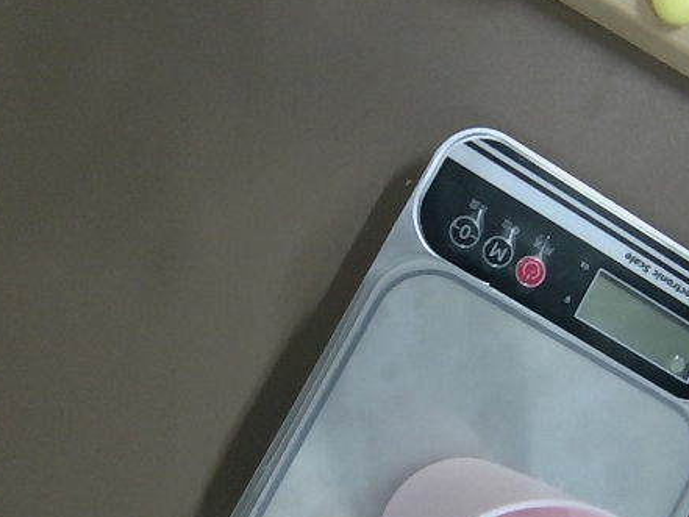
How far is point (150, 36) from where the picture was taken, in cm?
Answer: approximately 27.6 centimetres
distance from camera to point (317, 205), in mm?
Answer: approximately 280 millimetres
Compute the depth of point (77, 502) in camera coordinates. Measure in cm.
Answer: approximately 27.0 centimetres
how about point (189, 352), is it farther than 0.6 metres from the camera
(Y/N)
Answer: N
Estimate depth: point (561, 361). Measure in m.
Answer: approximately 0.251 metres
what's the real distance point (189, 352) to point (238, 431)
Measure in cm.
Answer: approximately 3.5 centimetres
